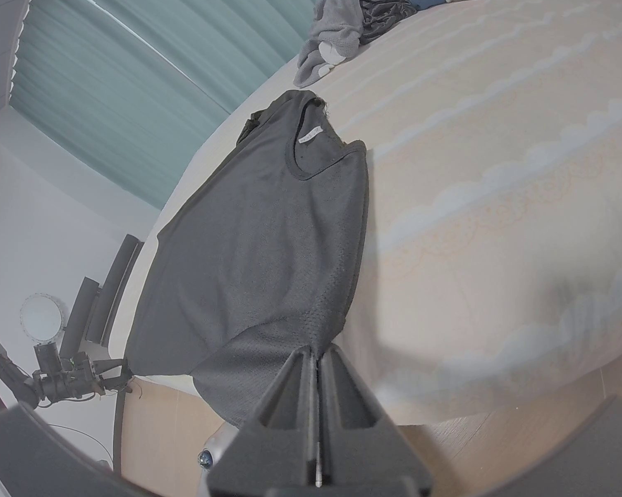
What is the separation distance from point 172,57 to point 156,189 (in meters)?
1.441

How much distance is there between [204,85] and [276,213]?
178.1cm

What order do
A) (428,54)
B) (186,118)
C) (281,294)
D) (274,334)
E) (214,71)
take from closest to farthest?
(274,334) < (281,294) < (428,54) < (214,71) < (186,118)

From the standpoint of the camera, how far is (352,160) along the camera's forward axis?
15.2 cm

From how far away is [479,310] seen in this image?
0.075 m

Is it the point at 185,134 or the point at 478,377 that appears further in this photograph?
the point at 185,134

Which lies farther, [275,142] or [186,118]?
[186,118]

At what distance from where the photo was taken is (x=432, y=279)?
0.094m

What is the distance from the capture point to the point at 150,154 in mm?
1679

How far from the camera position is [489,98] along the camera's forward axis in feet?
0.345

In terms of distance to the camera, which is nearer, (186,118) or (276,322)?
(276,322)

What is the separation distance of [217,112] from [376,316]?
1.927 m

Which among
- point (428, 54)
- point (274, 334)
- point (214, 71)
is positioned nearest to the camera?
point (274, 334)

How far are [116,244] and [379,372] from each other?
105.59 inches

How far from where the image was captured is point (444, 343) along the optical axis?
0.260 feet

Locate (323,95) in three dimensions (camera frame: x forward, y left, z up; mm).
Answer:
(296, -20, 245)

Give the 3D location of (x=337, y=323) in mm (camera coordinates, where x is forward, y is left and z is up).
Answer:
(105, -13, -38)

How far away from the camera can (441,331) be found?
8.2 cm

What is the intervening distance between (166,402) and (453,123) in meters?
1.736

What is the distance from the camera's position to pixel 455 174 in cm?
10.6

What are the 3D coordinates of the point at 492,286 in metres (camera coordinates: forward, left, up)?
(0.075, -0.077, -0.017)

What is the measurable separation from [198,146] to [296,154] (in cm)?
196.2

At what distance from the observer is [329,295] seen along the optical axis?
0.106m
